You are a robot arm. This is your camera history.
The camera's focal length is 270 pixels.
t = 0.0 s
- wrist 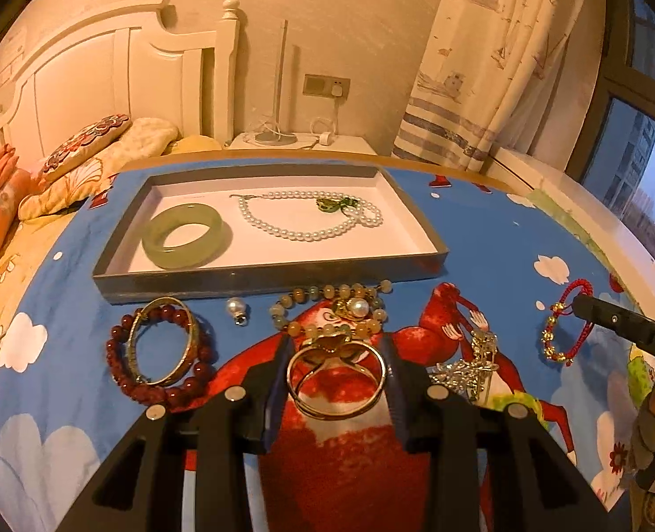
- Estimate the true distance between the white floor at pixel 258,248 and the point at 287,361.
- 0.147 m
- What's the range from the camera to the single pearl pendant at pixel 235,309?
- 0.179 m
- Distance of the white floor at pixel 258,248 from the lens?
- 0.236 m
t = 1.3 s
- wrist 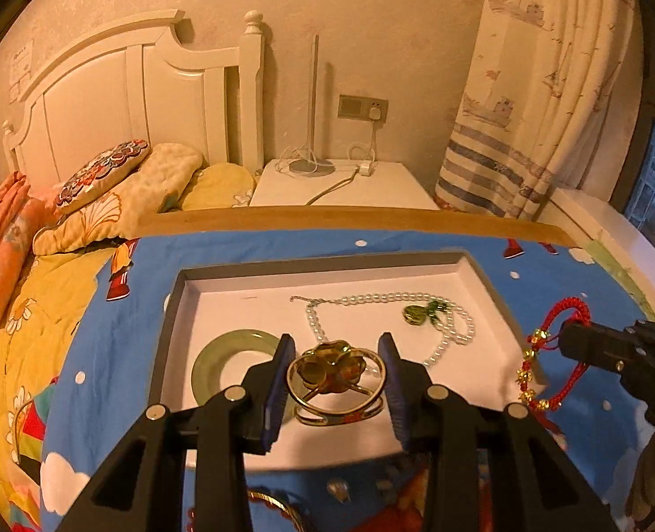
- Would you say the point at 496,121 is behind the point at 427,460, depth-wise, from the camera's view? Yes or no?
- yes
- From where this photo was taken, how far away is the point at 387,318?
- 0.236 m
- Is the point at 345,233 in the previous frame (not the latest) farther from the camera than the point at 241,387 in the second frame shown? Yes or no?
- yes
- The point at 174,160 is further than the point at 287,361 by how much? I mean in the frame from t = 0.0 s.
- 0.267 m
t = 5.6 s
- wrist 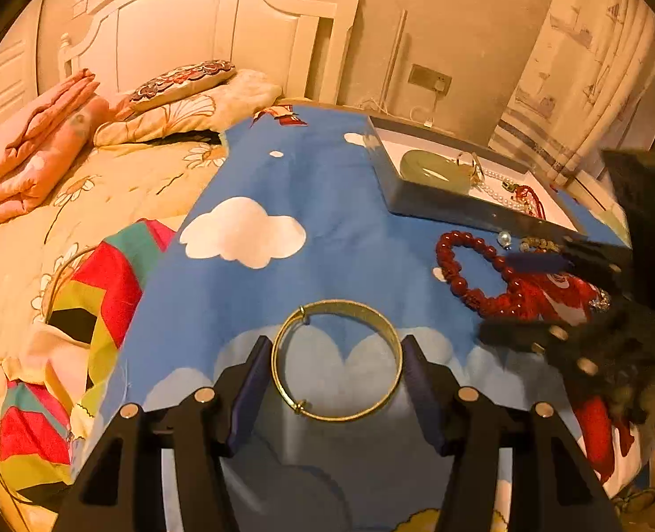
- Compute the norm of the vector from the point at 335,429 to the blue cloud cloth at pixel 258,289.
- 0.082 m
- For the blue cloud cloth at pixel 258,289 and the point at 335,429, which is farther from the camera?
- the blue cloud cloth at pixel 258,289
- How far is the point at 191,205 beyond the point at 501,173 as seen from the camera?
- 0.067 m
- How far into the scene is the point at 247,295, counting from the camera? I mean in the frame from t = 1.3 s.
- 0.248 m
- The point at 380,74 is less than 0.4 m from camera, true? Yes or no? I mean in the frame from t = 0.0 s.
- no
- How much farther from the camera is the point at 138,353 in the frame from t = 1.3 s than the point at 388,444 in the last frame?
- 0.087 m
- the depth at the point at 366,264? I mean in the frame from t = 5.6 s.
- 0.173 m
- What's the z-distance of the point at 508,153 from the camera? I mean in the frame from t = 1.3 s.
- 0.610 m
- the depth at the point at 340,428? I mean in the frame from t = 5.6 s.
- 0.104 m
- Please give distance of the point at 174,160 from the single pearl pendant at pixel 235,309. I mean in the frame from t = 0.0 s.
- 0.338 m
